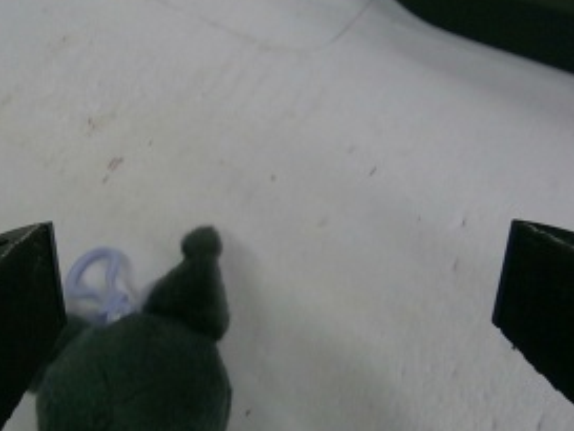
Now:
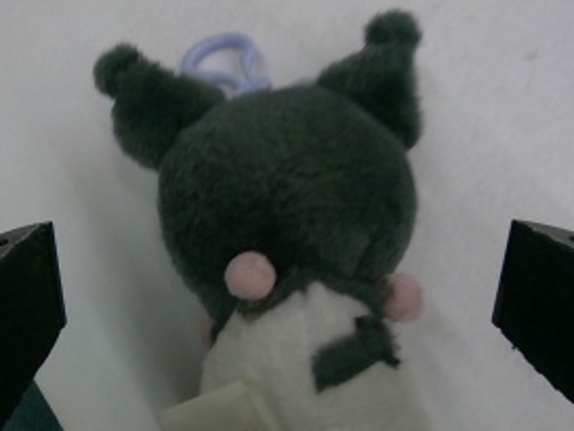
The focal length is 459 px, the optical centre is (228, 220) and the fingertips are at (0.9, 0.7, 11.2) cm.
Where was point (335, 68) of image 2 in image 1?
[159, 284]
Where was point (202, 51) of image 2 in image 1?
[81, 267]
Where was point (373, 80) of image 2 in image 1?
[184, 292]
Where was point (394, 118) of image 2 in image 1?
[202, 320]
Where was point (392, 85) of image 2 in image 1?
[198, 293]
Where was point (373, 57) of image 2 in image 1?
[184, 272]
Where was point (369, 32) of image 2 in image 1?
[183, 247]
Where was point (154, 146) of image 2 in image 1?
[32, 379]
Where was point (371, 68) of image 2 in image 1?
[183, 282]
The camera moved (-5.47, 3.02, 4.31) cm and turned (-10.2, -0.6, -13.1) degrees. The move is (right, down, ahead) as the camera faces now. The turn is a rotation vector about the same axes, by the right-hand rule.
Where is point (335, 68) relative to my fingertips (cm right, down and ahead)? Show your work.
In image 1: (159, 284)
Lens distortion: small
Corrected for the turn = (159, 284) rotated by (10.2, 0.6, 13.1) degrees = (161, 186)
Parallax in x = 161 - 335 = -174 px
Pixels from centre = 161 - 228 = -67 px
Depth = (focal length * move right - pixels from centre * move ahead) / parallax = (459 * (-5.47) - (-67) * 4.31) / (-174) = (-2510.73 - (-288.77)) / (-174) = -2221.96 / (-174) = 12.8 cm
Right of the camera = (x - centre x) * depth / focal length = (335 - 228) * 12.8 / 459 = 3.0 cm
Down from the camera = (y - centre y) * depth / focal length = (68 - 220) * 12.8 / 459 = -4.2 cm
Offset = (right, down, depth) - fingertips = (3.0, -4.2, 12.8) - (0.9, 0.7, 11.2) = (2.1, -4.9, 1.6) cm
Between the fingers? no
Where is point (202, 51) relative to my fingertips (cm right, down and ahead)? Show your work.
In image 1: (81, 267)
Lens distortion: small
Corrected for the turn = (81, 267) rotated by (10.2, 0.6, 13.1) degrees = (88, 152)
Parallax in x = 88 - 202 = -114 px
Pixels from centre = 88 - 228 = -140 px
Depth = (focal length * move right - pixels from centre * move ahead) / parallax = (459 * (-5.47) - (-140) * 4.31) / (-114) = (-2510.73 - (-603.4)) / (-114) = -1907.33 / (-114) = 16.7 cm
Right of the camera = (x - centre x) * depth / focal length = (202 - 228) * 16.7 / 459 = -0.9 cm
Down from the camera = (y - centre y) * depth / focal length = (51 - 220) * 16.7 / 459 = -6.1 cm
Offset = (right, down, depth) - fingertips = (-0.9, -6.1, 16.7) - (0.9, 0.7, 11.2) = (-1.8, -6.8, 5.5) cm
Between the fingers? no
